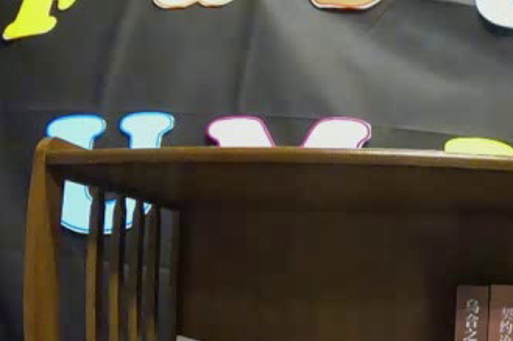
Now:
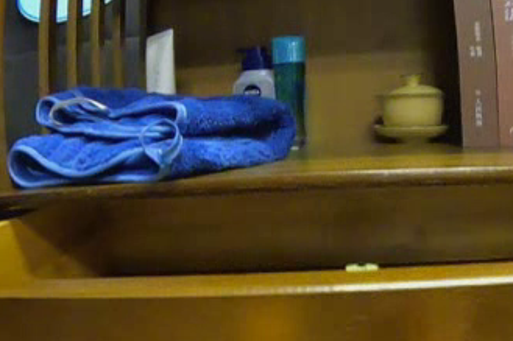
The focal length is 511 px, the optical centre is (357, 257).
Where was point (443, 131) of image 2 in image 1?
out of view
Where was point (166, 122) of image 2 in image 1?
out of view
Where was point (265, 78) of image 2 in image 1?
out of view
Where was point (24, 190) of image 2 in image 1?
out of view
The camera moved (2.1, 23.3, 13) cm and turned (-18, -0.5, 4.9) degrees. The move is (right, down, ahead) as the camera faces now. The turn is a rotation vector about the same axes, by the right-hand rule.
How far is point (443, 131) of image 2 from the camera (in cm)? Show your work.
Match in image 1: out of view, so can't triangulate
Depth ~ 53.3 cm
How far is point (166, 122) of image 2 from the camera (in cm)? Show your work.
Match in image 1: out of view, so can't triangulate
Depth ~ 30.7 cm
